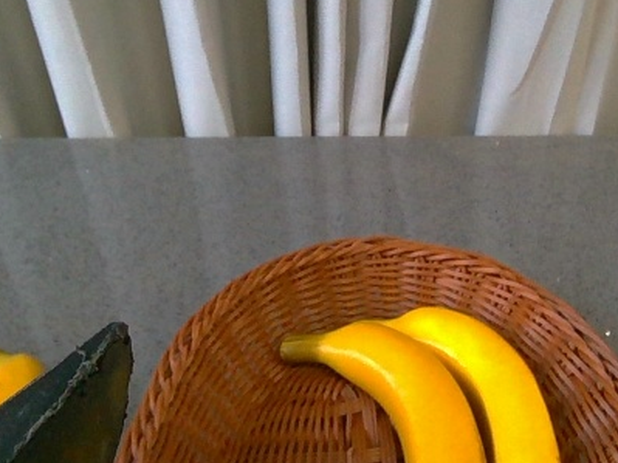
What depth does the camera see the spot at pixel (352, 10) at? 57.5 cm
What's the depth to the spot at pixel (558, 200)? 54.9 cm
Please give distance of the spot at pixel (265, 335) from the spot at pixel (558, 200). 31.7 cm
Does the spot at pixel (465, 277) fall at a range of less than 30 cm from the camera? No
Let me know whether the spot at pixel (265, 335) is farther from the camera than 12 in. Yes
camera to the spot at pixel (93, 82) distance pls 64.4 cm
